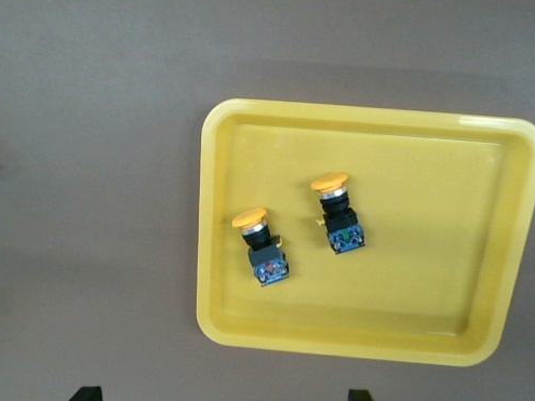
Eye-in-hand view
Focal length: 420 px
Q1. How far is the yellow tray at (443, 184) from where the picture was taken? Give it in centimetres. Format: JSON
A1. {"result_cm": 43.6}

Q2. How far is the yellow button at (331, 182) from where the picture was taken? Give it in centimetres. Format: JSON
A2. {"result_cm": 41.0}

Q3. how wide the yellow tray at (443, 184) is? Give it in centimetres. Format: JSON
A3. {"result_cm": 33.4}

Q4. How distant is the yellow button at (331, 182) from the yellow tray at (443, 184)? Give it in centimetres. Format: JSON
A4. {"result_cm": 12.5}

